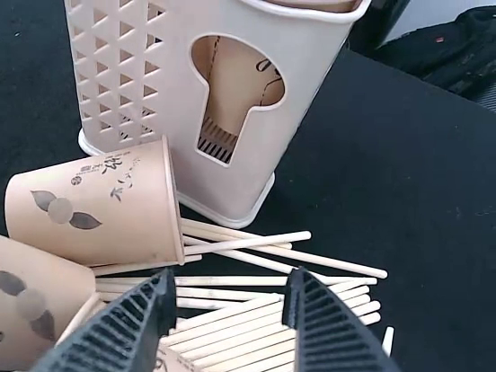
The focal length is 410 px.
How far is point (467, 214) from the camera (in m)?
0.30
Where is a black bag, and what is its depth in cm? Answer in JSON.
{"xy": [451, 56], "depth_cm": 76.4}
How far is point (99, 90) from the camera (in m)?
0.24
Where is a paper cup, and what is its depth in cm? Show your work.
Pixel: (101, 210)
Endpoints: (83, 159), (100, 264)
Apparent size = √((100 - 83)² + (264 - 159)²) = 106 px
True size ≈ 5.5 cm
Depth = focal length × true size / apparent size = 410 × 5.5 / 106 = 21.3 cm
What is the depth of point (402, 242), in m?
0.28
